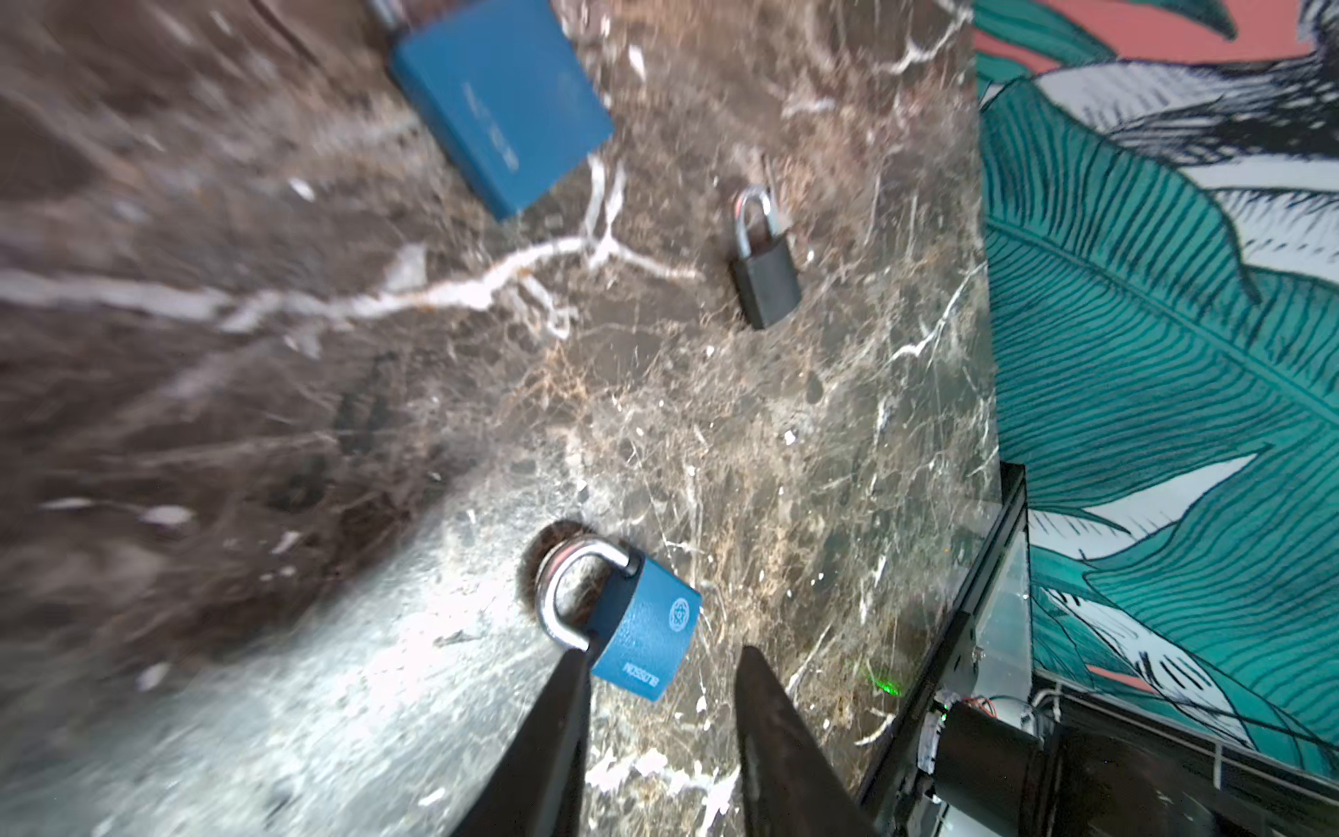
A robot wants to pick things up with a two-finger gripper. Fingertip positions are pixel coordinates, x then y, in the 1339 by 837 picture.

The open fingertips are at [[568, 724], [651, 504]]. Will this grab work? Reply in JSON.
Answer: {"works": true}

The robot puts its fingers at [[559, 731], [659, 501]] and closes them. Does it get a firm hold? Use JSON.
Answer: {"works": true}

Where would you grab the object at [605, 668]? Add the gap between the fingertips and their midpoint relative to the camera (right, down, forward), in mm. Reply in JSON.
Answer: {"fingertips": [[564, 704], [653, 522]], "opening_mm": 59, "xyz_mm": [-15, 63, 156]}

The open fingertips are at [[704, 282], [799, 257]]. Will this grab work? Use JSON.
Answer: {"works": true}

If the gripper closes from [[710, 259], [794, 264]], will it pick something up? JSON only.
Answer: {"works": true}

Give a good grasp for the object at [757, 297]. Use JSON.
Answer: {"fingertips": [[699, 255], [803, 280]]}

